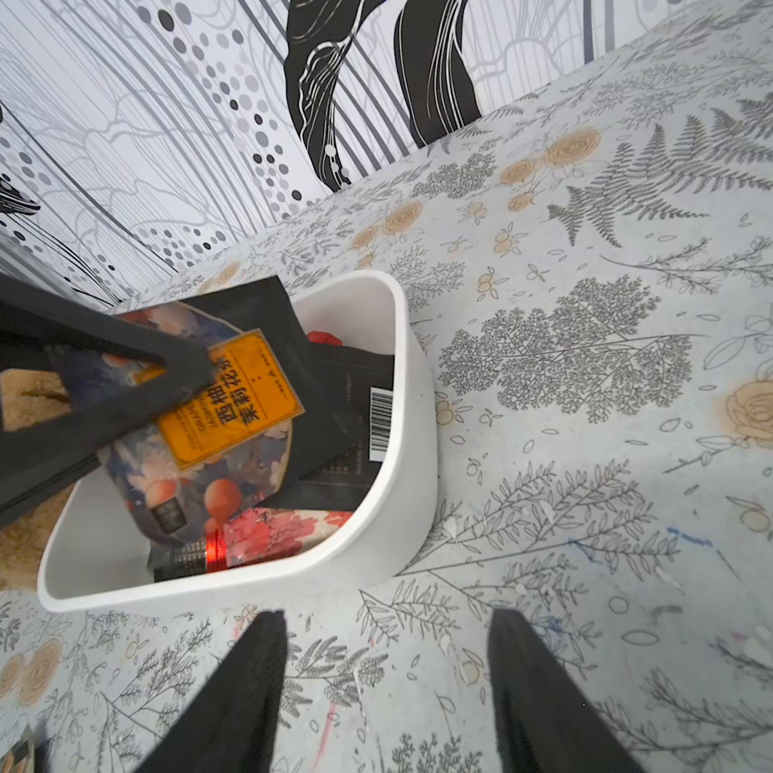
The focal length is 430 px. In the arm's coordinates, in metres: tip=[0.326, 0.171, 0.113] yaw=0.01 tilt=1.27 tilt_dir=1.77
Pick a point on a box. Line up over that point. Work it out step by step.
Box: at (419, 428)
Going straight down, the gripper lands at: (522, 710)
Error right in the picture: about -0.012 m
Error up in the picture: about 0.090 m
Picture right, in the arm's axes = (cos(yaw), sin(yaw)) = (cos(0.01), sin(0.01)) = (1.000, 0.010)
Picture up, in the arm's axes = (-sin(yaw), cos(yaw)) = (-0.010, 1.000)
Move = error right * picture right + error up * picture up = -0.012 * (1.000, 0.010) + 0.090 * (-0.010, 1.000) = (-0.013, 0.090) m
Goal = tip + move = (0.326, 0.171) + (-0.013, 0.090) = (0.313, 0.261) m
Length of the move = sqrt((-0.013)^2 + 0.090^2) = 0.091 m
Lined up already (within 0.02 m)? 0.091 >= 0.02, so no
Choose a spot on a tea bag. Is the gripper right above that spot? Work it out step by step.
Tea bag: at (243, 402)
Going straight down, the gripper lands at: (522, 710)
Error right in the picture: about -0.062 m
Error up in the picture: about 0.083 m
Picture right, in the arm's axes = (cos(yaw), sin(yaw)) = (cos(0.01), sin(0.01)) = (1.000, 0.010)
Picture up, in the arm's axes = (-sin(yaw), cos(yaw)) = (-0.010, 1.000)
Move = error right * picture right + error up * picture up = -0.062 * (1.000, 0.010) + 0.083 * (-0.010, 1.000) = (-0.063, 0.082) m
Goal = tip + move = (0.326, 0.171) + (-0.063, 0.082) = (0.263, 0.253) m
Length of the move = sqrt((-0.063)^2 + 0.082^2) = 0.103 m
Lined up (within 0.02 m)? 0.103 >= 0.02, so no
